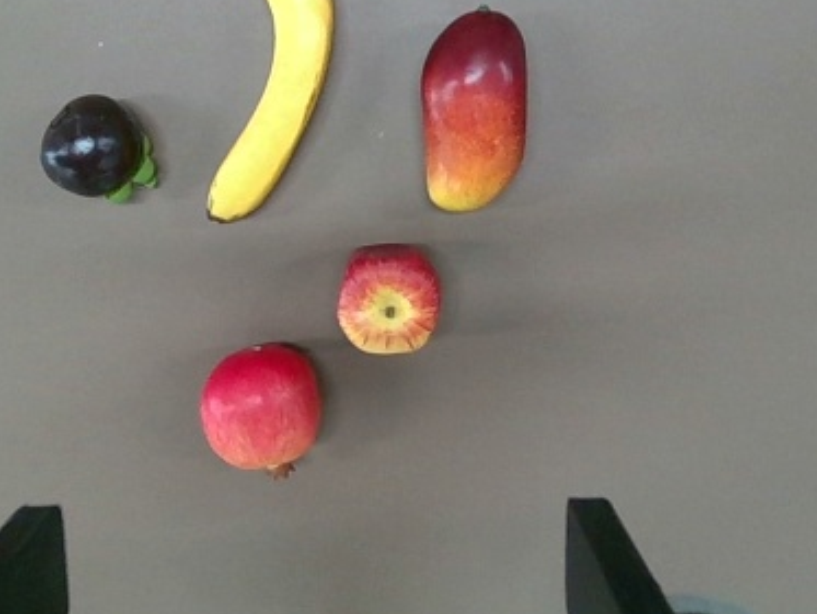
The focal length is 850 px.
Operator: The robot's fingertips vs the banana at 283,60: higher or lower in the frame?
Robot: lower
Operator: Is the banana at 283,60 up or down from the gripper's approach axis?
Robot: up
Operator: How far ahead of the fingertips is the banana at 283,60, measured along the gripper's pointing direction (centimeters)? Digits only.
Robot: 36.0
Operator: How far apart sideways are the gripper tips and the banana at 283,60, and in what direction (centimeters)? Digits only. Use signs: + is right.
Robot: -4.5
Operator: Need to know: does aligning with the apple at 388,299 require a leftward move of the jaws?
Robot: no
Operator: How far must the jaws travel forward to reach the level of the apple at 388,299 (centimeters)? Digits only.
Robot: 34.6
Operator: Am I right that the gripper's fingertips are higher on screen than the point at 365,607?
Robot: yes
